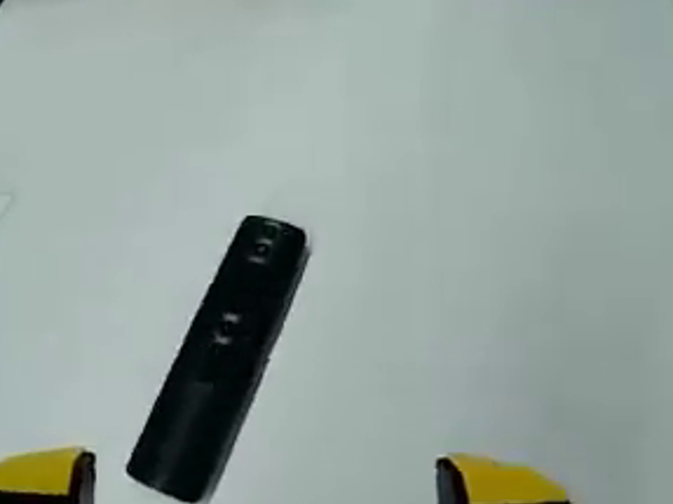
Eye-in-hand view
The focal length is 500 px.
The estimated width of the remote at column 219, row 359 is 4.0 centimeters.
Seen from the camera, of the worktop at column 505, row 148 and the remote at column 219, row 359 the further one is the worktop.
